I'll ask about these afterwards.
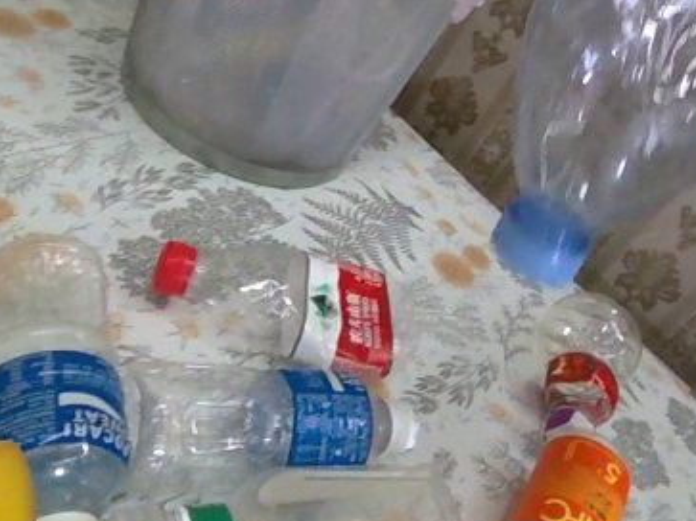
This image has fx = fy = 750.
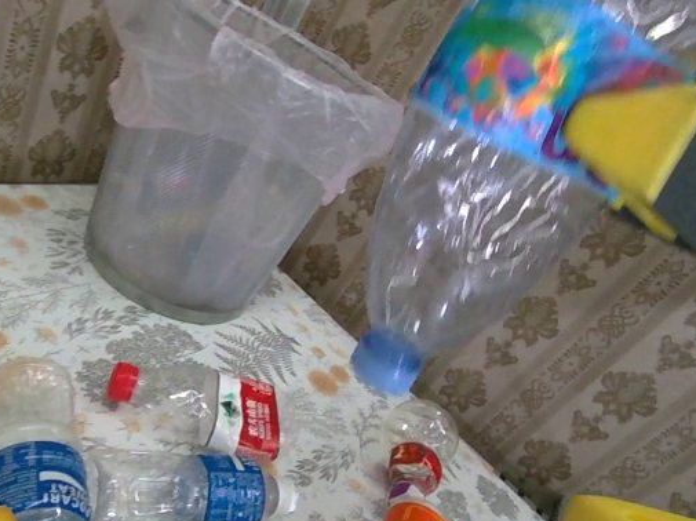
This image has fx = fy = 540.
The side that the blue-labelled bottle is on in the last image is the left.
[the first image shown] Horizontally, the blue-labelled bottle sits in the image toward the left.
